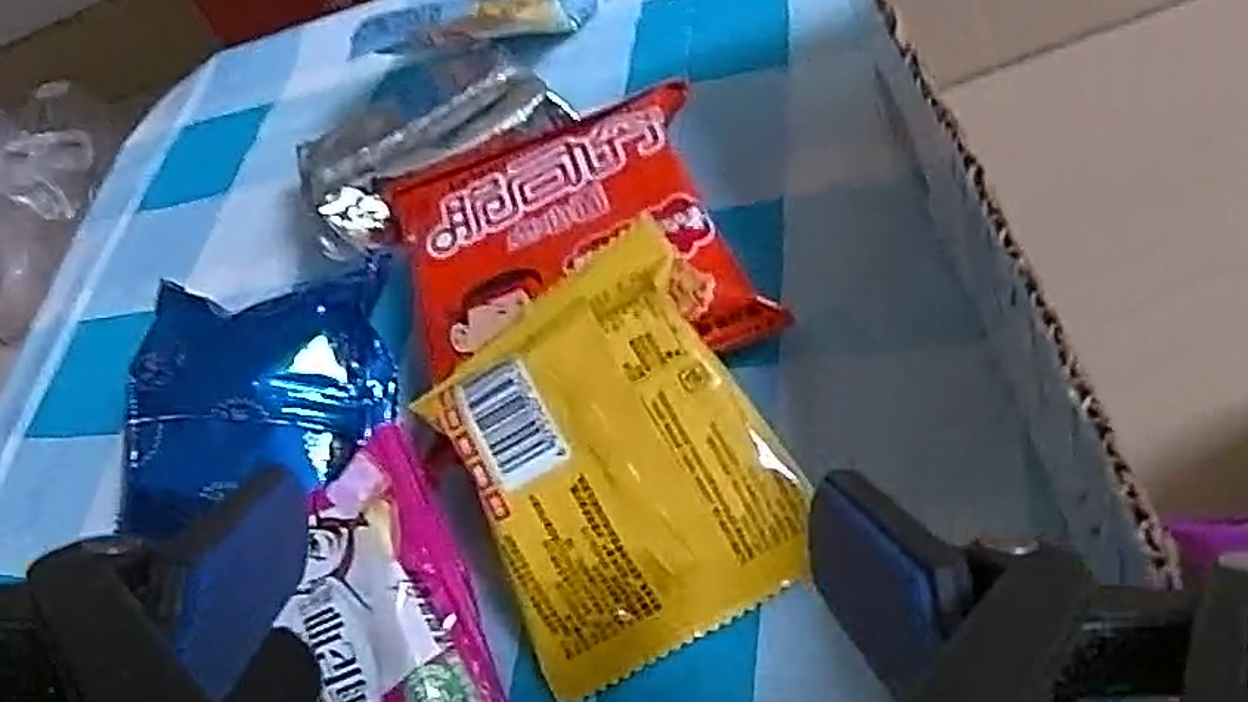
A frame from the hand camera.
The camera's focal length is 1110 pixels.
Question: Determine the physical width of the yellow snack packet at (638, 492). (Unit: inches)
Answer: 2.3

Question: what is distance between the cardboard box at (1130, 99) and the red bag at (491, 226)
(Unit: inches)
Answer: 6.7

Question: Check which of the yellow snack packet at (638, 492) and the cardboard box at (1130, 99) is farther from the camera.
Answer: cardboard box

